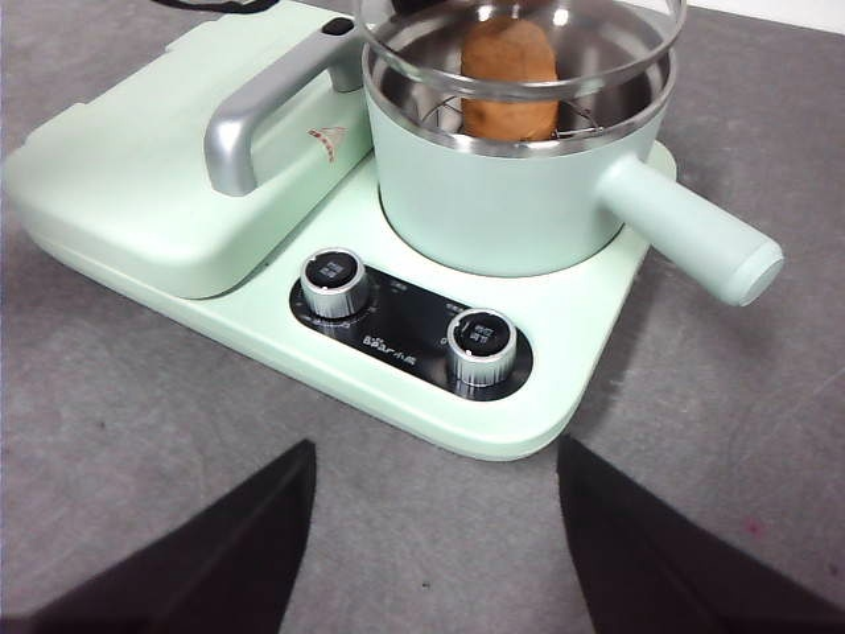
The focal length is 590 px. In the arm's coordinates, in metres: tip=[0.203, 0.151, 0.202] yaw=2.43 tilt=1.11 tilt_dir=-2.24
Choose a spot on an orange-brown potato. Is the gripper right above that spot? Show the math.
Orange-brown potato: pixel (508, 60)
Spot straight below the gripper: below the image
Offset right in the image ≈ 0.035 m
Offset up in the image ≈ 0.246 m
Image right, in the arm's axes = (cos(yaw), sin(yaw)) = (cos(2.43), sin(2.43)) = (-0.757, 0.653)
Image up, in the arm's axes = (-sin(yaw), cos(yaw)) = (-0.653, -0.757)
Move = offset right · image right + offset up · image up = 0.035 · (-0.757, 0.653) + 0.246 · (-0.653, -0.757) = (-0.187, -0.163) m
Target = tip + move = (0.203, 0.151) + (-0.187, -0.163) = (0.016, -0.012) m
Length of the move = √((-0.187)² + (-0.163)²) = 0.248 m
Lined up (within 0.02 m)? 0.248 ≥ 0.02, so no
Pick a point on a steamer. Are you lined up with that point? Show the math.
Steamer: pixel (502, 198)
Spot straight below the gripper: below the image
Offset right in the image ≈ 0.027 m
Offset up in the image ≈ 0.171 m
Image right, in the arm's axes = (cos(yaw), sin(yaw)) = (cos(2.43), sin(2.43)) = (-0.757, 0.653)
Image up, in the arm's axes = (-sin(yaw), cos(yaw)) = (-0.653, -0.757)
Move = offset right · image right + offset up · image up = 0.027 · (-0.757, 0.653) + 0.171 · (-0.653, -0.757) = (-0.132, -0.112) m
Target = tip + move = (0.203, 0.151) + (-0.132, -0.112) = (0.071, 0.039) m
Length of the move = √((-0.132)² + (-0.112)²) = 0.173 m
Lined up (within 0.02 m)? 0.173 ≥ 0.02, so no
